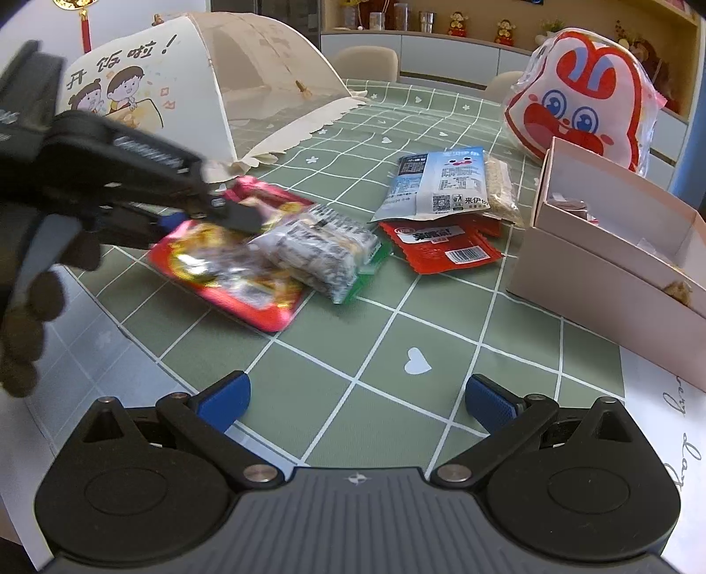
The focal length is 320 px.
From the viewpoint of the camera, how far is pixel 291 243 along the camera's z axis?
18.4cm

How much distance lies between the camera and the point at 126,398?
0.459ft

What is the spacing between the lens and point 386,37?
3.601 feet

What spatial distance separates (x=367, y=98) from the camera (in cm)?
60.4

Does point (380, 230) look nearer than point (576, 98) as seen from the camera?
Yes

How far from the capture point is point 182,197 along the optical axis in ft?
0.462

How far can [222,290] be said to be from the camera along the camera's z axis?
0.171 metres

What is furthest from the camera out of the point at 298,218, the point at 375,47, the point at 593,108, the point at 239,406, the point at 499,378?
the point at 375,47

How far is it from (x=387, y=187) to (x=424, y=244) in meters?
0.099

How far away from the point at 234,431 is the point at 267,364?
0.129ft

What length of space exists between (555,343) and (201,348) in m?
0.203

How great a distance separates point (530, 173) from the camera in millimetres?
350

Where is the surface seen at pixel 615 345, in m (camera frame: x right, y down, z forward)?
(0.169, 0.031, 0.165)

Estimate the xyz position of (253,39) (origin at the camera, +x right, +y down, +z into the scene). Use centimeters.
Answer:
(-20.2, -50.0, 46.5)

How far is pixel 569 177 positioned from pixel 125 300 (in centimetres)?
41.5

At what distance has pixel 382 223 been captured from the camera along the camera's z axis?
23.8cm

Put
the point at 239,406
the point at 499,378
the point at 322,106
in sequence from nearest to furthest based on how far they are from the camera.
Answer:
the point at 239,406 → the point at 499,378 → the point at 322,106

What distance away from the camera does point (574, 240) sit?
0.503 ft

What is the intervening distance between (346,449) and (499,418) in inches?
2.66

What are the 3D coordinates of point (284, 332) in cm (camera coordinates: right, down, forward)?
(-3.9, 1.8, 17.5)

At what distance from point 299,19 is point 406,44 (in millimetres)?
697

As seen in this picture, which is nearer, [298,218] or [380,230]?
[298,218]

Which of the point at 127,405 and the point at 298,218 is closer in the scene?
the point at 127,405
